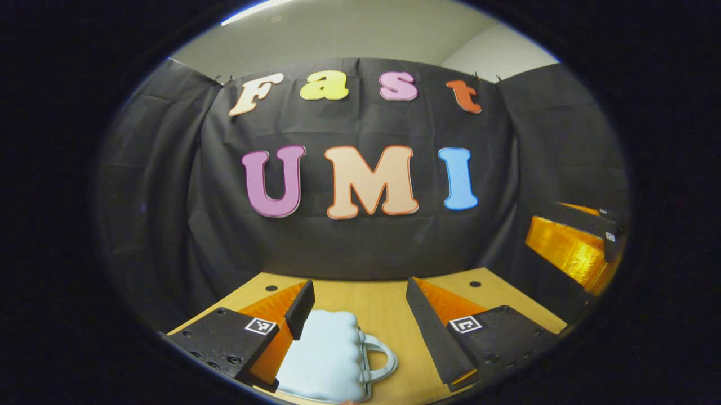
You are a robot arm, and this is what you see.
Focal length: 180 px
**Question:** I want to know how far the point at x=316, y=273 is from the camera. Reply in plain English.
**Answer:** Close to 708 mm.

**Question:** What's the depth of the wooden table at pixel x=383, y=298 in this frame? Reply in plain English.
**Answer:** 562 mm.

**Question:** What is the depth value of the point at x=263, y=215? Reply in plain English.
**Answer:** Estimated at 674 mm.

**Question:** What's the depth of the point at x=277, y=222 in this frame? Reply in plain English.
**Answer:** Around 678 mm.

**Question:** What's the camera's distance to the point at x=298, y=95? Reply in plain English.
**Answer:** Looks like 629 mm.

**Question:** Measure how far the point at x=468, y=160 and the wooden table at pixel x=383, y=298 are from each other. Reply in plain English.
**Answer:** I get 712 mm.

